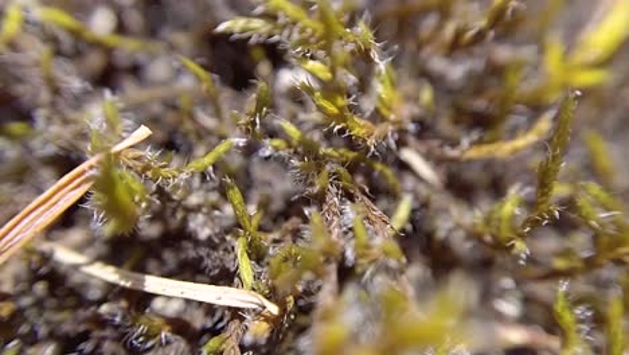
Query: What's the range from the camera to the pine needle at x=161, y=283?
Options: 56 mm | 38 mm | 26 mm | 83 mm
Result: 56 mm
